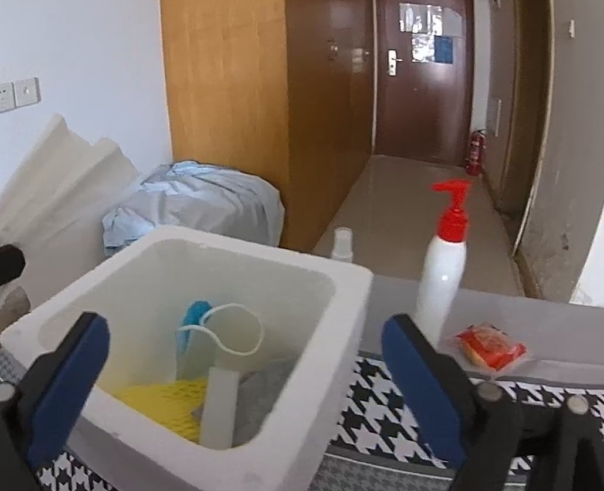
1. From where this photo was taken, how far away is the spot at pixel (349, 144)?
8.2 ft
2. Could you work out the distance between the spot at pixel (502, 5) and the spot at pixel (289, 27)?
7.5 ft
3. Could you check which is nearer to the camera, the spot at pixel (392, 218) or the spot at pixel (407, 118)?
the spot at pixel (392, 218)
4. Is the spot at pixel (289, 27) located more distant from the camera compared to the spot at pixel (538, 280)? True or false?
false
